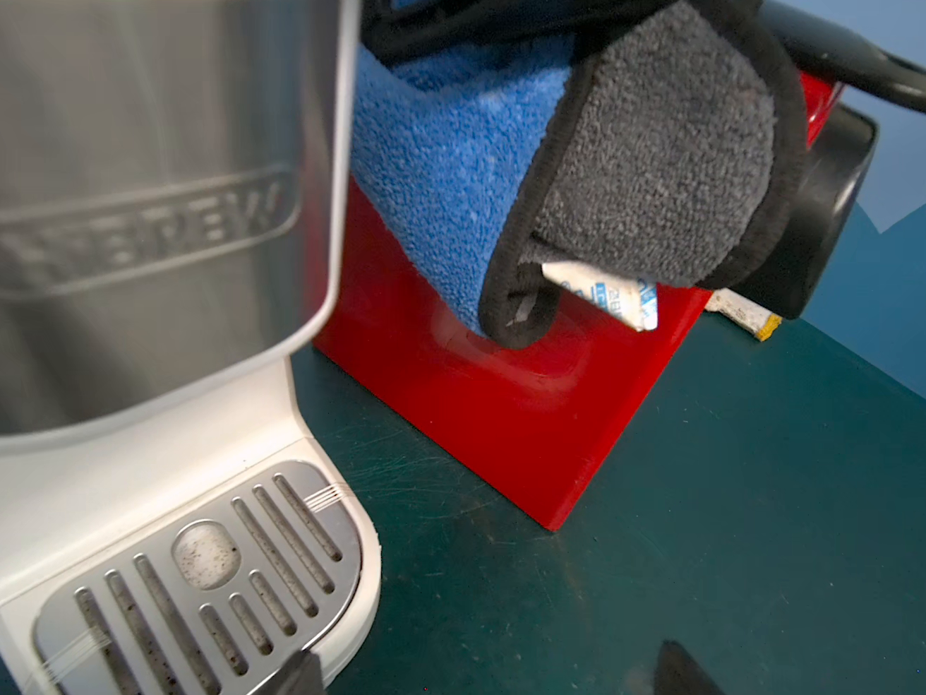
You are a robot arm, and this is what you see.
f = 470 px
Do you know how far the fingertips are from the blue cloth at 449,164? Measure in cm. Number only.
=> 10.1
